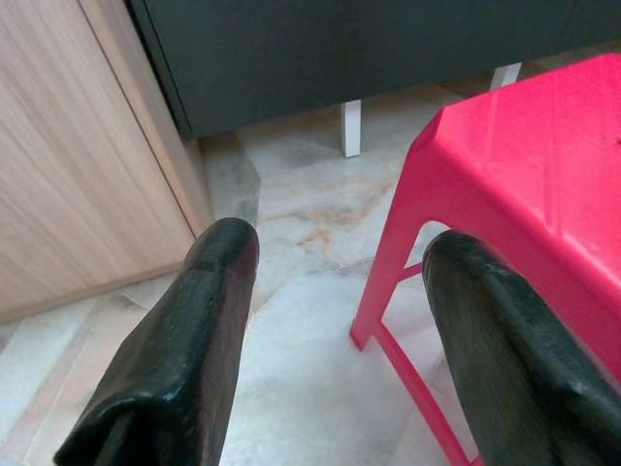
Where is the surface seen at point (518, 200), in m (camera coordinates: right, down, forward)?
(0.141, -0.021, 0.272)

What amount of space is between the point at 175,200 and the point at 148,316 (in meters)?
0.572

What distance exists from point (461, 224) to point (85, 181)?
0.481m

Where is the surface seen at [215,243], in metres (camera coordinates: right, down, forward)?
(-0.022, 0.003, 0.089)

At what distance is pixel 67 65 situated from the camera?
0.425 metres

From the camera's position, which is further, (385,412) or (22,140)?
(385,412)

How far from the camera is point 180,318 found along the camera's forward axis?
62 millimetres

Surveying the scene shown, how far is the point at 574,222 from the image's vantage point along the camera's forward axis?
0.254 metres

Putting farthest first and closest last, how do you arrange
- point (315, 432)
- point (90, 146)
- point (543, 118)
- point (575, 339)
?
point (315, 432) → point (90, 146) → point (543, 118) → point (575, 339)

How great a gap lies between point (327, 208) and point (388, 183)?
0.161 meters

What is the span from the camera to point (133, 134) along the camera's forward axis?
0.504 meters

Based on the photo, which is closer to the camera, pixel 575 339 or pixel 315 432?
pixel 575 339

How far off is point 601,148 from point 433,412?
357 millimetres

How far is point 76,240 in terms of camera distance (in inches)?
23.66

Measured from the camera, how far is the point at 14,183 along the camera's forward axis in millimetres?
504

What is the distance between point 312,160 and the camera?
0.997 meters

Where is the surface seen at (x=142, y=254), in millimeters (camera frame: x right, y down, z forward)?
(-290, 40, 665)

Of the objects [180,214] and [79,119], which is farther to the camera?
[180,214]

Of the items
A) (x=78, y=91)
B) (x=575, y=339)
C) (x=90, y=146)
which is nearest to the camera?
(x=575, y=339)

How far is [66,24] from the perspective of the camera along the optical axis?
398mm

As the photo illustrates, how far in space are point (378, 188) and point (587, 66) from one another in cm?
55.7

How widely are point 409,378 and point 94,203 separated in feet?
1.645

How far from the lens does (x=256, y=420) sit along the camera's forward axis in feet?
2.011
